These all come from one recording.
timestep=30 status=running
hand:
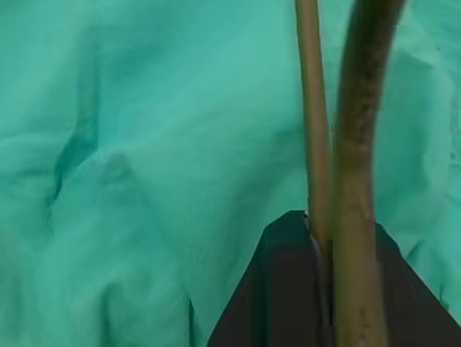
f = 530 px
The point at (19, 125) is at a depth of 4 inches.
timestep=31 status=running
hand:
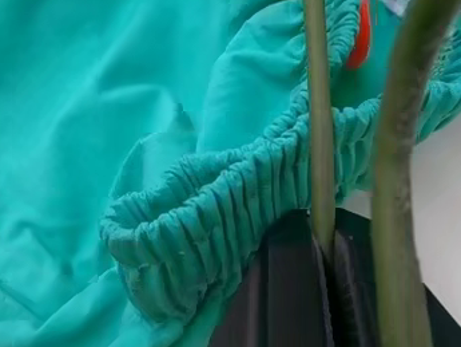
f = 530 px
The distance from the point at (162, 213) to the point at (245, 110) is 1 inch.
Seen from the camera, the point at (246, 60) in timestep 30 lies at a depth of 4 inches.
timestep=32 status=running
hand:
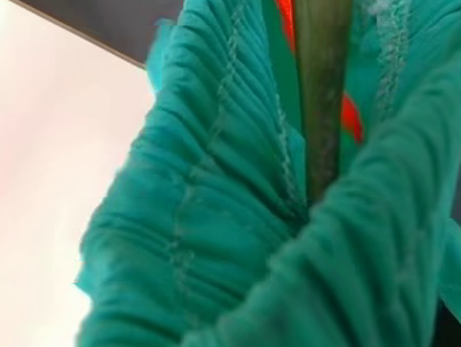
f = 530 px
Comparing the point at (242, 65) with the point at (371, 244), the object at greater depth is the point at (242, 65).
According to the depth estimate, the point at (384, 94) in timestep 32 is 4 inches from the camera.
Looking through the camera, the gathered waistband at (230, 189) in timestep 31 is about 3 inches away.
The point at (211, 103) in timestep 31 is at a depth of 4 inches.
